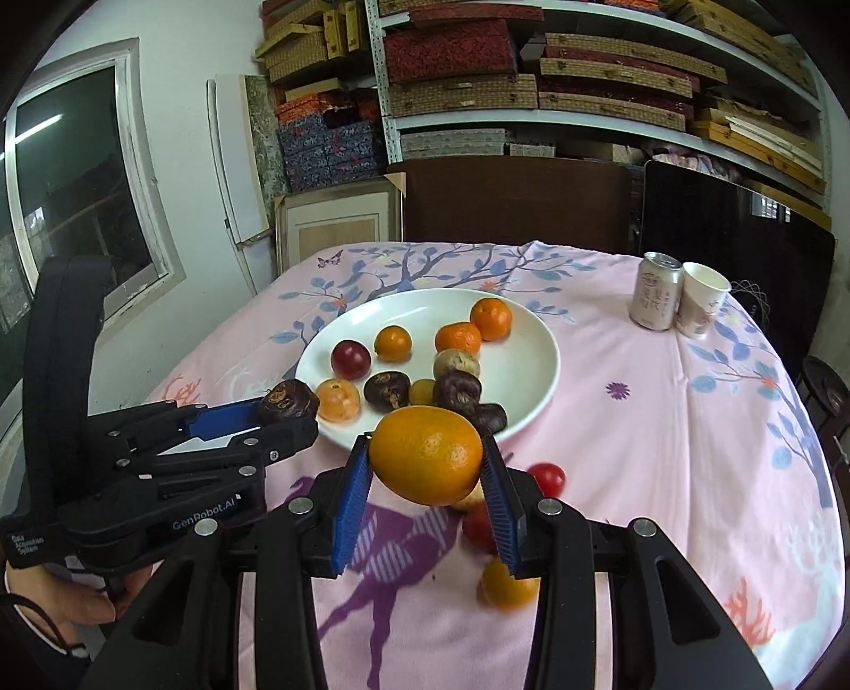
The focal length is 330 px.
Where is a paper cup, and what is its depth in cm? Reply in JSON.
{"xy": [697, 278], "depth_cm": 29.5}
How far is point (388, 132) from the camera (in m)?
1.026
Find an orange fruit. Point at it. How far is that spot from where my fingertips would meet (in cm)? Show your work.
Where the fingertips would meet: pixel (429, 452), depth ≈ 12.9 cm
Orange fruit: pixel (491, 315), depth ≈ 33.8 cm
Forward = object depth − fingertip depth = 33.8 − 12.9 = 20.9 cm
Right of the fingertips ≈ 6.7 cm
Down from the fingertips ≈ -8.6 cm
Straight-line distance = √(forward² + right² + down²) = √(20.9² + 6.7² + (-8.6)²) = 23.6 cm
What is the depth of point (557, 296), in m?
0.430
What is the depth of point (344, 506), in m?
0.078
